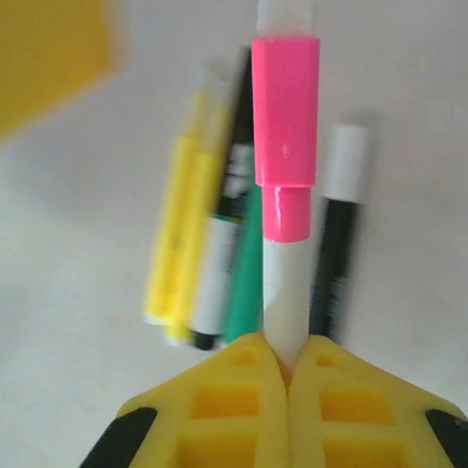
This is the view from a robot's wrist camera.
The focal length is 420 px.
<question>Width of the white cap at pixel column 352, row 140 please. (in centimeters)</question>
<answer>Edge to edge, the white cap at pixel column 352, row 140 spans 1.7 centimeters.</answer>
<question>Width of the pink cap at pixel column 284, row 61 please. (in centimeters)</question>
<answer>Edge to edge, the pink cap at pixel column 284, row 61 spans 1.0 centimeters.</answer>
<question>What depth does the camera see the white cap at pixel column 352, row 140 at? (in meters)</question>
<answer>The camera sees the white cap at pixel column 352, row 140 at a depth of 0.174 meters.</answer>
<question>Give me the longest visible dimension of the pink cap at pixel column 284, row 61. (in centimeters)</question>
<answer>The actual length of the pink cap at pixel column 284, row 61 is close to 3.4 centimeters.</answer>
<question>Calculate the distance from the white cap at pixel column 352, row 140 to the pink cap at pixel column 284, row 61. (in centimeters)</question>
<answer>Measured point to point, the white cap at pixel column 352, row 140 and the pink cap at pixel column 284, row 61 are 11.2 centimeters apart.</answer>
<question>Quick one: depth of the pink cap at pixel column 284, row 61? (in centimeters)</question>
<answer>The estimated depth of the pink cap at pixel column 284, row 61 from the camera is 6.6 centimeters.</answer>
